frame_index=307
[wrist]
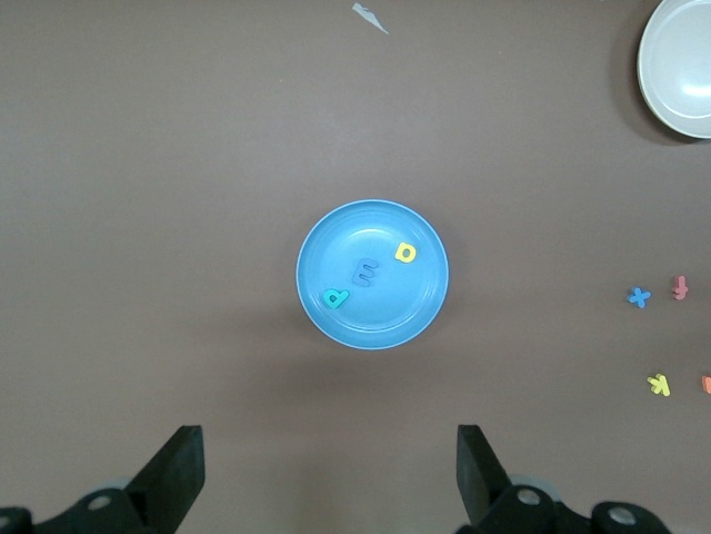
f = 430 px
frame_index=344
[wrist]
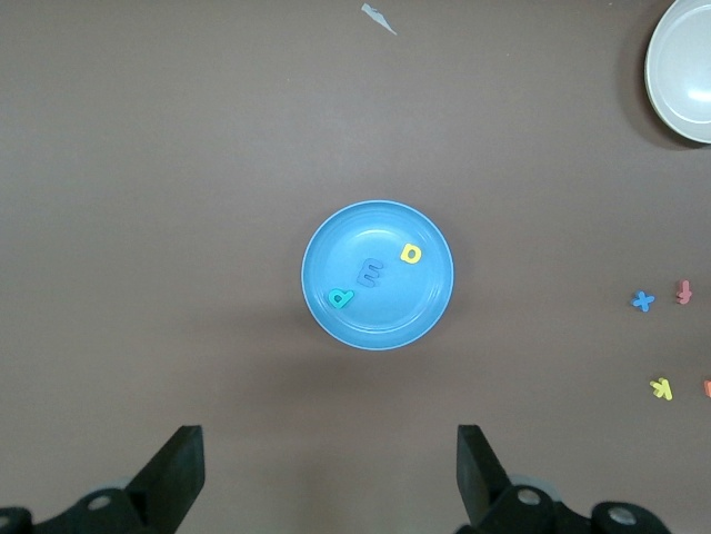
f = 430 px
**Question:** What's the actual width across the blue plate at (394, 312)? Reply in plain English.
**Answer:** About 19.7 centimetres.

